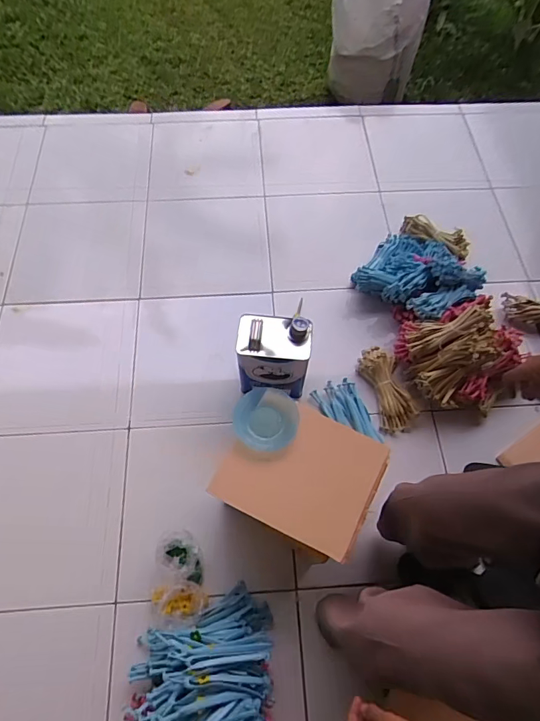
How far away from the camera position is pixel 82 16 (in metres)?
2.112

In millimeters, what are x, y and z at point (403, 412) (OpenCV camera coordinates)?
(335, 132, 1091)

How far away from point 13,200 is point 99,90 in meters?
0.900

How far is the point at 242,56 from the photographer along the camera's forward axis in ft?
6.700

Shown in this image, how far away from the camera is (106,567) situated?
38.02 inches

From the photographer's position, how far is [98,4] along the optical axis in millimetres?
2149

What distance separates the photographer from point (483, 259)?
5.077ft

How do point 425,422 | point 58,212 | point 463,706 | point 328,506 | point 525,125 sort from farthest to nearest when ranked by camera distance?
point 525,125
point 58,212
point 425,422
point 328,506
point 463,706

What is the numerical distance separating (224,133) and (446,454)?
4.236 ft

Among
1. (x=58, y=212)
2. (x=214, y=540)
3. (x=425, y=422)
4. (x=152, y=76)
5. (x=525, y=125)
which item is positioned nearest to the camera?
(x=214, y=540)

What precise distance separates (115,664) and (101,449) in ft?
1.493

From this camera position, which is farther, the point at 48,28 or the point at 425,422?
the point at 48,28

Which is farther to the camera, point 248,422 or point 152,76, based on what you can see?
point 152,76

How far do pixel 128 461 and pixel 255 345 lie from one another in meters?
0.440

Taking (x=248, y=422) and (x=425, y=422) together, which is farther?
(x=425, y=422)

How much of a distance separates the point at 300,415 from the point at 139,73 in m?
1.927

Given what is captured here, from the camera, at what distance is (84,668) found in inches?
34.96

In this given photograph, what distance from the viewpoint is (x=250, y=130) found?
1568 millimetres

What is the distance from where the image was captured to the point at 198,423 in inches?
43.66

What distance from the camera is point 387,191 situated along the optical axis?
1417mm

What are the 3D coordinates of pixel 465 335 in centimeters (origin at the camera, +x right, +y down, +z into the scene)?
(45.5, -5.7, 101.7)

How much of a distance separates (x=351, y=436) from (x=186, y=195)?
102.1cm

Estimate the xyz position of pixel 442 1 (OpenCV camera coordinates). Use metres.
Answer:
(0.745, -1.545, 1.894)
